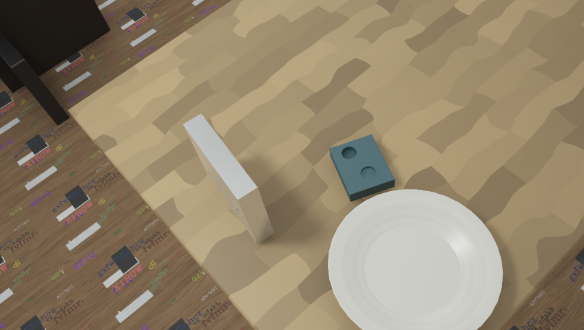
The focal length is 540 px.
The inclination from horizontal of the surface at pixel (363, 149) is 0°.
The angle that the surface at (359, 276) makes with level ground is 24°.
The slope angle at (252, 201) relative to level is 90°.
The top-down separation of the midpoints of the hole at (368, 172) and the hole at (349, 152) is 4 cm.
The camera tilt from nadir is 34°.
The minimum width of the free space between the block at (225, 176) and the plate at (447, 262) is 7 cm.
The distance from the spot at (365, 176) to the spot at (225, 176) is 17 cm.
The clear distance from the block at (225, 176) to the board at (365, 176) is 10 cm.
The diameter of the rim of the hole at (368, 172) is 2 cm.
